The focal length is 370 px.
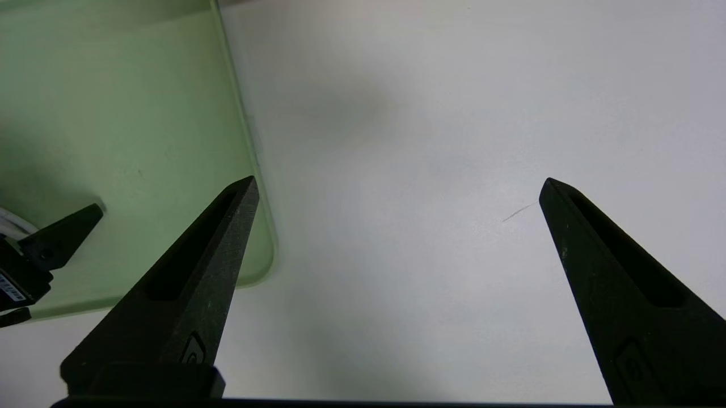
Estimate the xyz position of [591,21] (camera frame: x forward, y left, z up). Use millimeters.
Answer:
(270, -167, 137)

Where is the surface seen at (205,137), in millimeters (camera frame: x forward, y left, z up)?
(309, 135, 58)

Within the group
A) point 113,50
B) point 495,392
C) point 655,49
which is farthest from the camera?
point 495,392

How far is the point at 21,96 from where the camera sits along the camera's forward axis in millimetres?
316

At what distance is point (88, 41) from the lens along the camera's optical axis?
303 millimetres

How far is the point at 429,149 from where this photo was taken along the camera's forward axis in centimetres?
29.7

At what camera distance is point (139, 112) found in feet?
1.016

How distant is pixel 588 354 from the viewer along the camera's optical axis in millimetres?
318

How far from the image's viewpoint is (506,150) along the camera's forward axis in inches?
11.50

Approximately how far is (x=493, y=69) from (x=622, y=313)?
247 mm

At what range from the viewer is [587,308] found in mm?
88

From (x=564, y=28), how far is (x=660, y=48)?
0.233ft

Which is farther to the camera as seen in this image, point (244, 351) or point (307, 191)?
point (244, 351)

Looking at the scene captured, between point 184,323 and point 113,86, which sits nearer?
point 184,323

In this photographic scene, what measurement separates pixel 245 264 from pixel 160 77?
17.3cm

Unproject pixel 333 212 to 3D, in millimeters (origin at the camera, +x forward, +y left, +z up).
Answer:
(313, 28, -5)

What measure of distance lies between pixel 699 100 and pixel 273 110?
327 millimetres

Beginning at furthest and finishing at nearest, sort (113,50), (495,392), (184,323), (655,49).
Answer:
(495,392)
(113,50)
(655,49)
(184,323)

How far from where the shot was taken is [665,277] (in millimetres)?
75

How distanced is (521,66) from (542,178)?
0.089 metres

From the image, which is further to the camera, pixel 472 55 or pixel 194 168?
pixel 194 168

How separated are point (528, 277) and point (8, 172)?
18.46 inches

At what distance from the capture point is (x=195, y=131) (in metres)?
0.308
